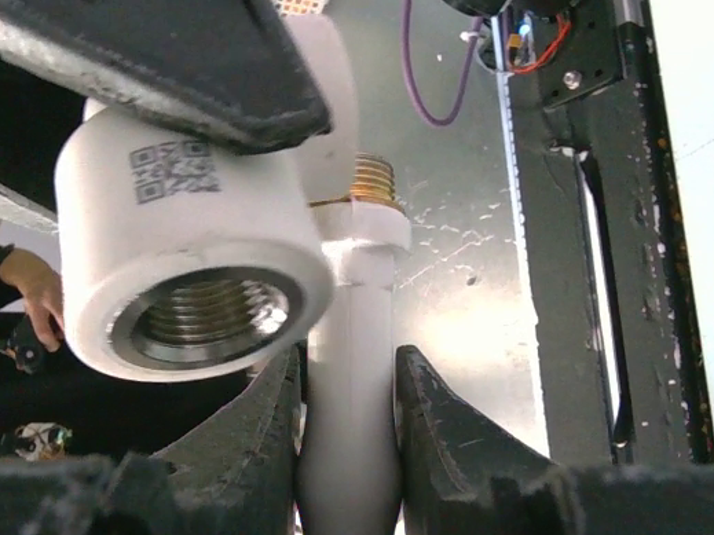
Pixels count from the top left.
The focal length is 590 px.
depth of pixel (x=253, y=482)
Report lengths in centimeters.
7.4 cm
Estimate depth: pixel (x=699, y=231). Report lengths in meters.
0.409 m
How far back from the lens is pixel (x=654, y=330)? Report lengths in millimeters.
429 mm
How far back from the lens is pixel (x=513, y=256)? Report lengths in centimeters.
53.4 cm
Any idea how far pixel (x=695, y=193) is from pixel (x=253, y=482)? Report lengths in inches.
16.8 in
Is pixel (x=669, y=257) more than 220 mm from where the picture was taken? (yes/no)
yes
